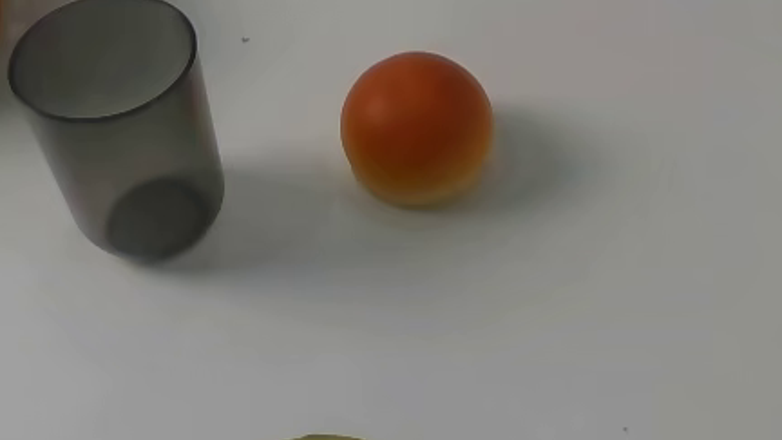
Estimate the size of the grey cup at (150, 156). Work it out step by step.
Actual size ≈ 11.0 cm
Endpoints: (74, 2), (194, 246)
Apparent size = sqrt((194 - 74)^2 + (246 - 2)^2) = 272 px
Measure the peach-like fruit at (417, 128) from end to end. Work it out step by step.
Actual size ≈ 6.4 cm
Endpoints: (417, 53), (417, 207)
Apparent size = 207 - 53 = 154 px
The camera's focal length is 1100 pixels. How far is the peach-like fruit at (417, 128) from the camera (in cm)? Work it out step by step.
Distance from the camera = focal length * actual size / apparent size = 1100 * 6.4 / 154 = 45.7 cm
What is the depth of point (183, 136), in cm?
40.9
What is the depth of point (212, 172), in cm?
44.5
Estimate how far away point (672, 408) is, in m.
0.401
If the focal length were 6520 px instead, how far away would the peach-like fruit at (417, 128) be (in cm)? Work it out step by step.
Distance from the camera = focal length * actual size / apparent size = 6520 * 6.4 / 154 = 271.0 cm
